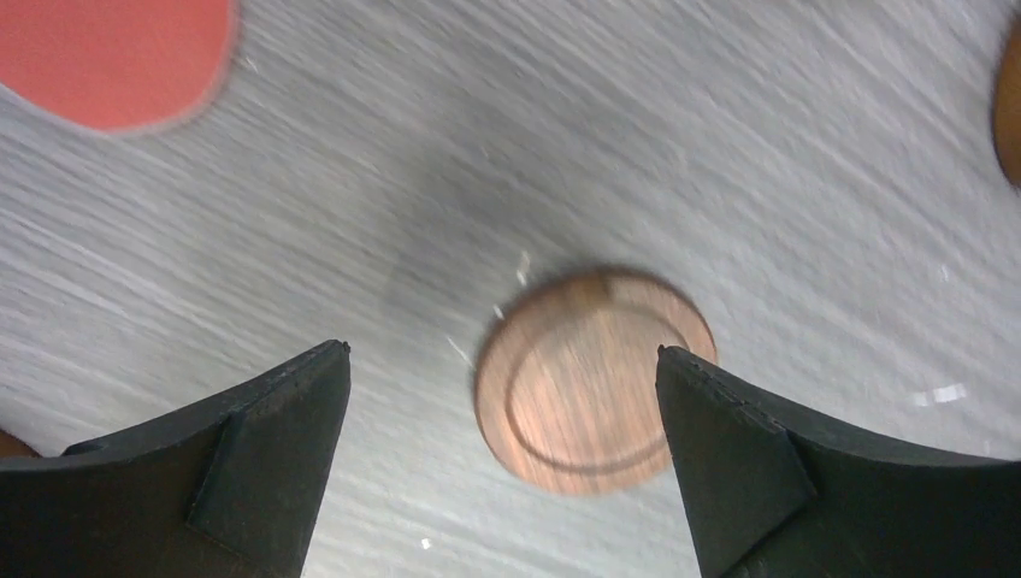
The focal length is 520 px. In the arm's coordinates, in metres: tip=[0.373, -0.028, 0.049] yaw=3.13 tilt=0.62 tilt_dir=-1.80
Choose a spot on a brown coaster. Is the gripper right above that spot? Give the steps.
Brown coaster: pixel (565, 373)
Going straight down, the gripper lands at: (488, 320)
Error right in the image ≈ 0.027 m
Error up in the image ≈ -0.023 m
Image right, in the arm's axes = (cos(yaw), sin(yaw)) = (cos(3.13), sin(3.13)) = (-1.000, 0.012)
Image up, in the arm's axes = (-sin(yaw), cos(yaw)) = (-0.012, -1.000)
Move = error right × image right + error up × image up = 0.027 × (-1.000, 0.012) + (-0.023) × (-0.012, -1.000) = (-0.027, 0.023) m
Target = tip + move = (0.373, -0.028) + (-0.027, 0.023) = (0.346, -0.005) m
Distance to move = √((-0.027)² + 0.023²) = 0.035 m
Lined up (within 0.02 m)? 0.035 ≥ 0.02, so no
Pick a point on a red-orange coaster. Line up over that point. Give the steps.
Red-orange coaster: pixel (114, 63)
Going straight down, the gripper lands at: (488, 320)
Error right in the image ≈ -0.104 m
Error up in the image ≈ 0.080 m
Image right, in the arm's axes = (cos(yaw), sin(yaw)) = (cos(3.13), sin(3.13)) = (-1.000, 0.012)
Image up, in the arm's axes = (-sin(yaw), cos(yaw)) = (-0.012, -1.000)
Move = error right × image right + error up × image up = -0.104 × (-1.000, 0.012) + 0.080 × (-0.012, -1.000) = (0.103, -0.081) m
Target = tip + move = (0.373, -0.028) + (0.103, -0.081) = (0.476, -0.109) m
Distance to move = √(0.103² + (-0.081)²) = 0.131 m
Lined up before moving (within 0.02 m)? 0.131 ≥ 0.02, so no
